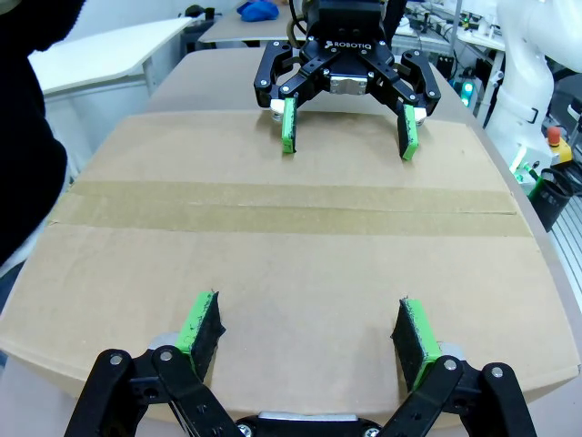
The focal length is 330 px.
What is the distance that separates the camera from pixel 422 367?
9.9 cm

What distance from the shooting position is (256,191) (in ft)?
0.691

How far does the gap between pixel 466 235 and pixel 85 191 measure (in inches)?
10.56

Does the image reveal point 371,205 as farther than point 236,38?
No

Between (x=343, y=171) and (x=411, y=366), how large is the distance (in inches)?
5.80

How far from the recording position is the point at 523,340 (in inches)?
5.33

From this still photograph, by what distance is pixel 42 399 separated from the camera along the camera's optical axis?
19.9 centimetres

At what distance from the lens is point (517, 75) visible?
0.471 m

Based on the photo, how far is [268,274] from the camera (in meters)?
0.167

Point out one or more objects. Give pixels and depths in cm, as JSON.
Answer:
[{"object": "lid", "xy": [292, 273], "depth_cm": 16.7}]

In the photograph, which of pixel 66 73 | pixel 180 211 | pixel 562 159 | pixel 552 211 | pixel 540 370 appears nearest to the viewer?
pixel 540 370

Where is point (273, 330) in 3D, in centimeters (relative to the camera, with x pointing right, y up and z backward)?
(-0.8, -4.8, -14.4)

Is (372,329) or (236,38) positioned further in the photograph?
(236,38)

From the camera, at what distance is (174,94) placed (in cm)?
55.6

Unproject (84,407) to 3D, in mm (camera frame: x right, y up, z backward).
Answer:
(-56, -50, -67)

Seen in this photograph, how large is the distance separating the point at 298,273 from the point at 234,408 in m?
0.075

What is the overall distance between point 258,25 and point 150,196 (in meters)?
1.543

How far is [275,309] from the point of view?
15.2cm
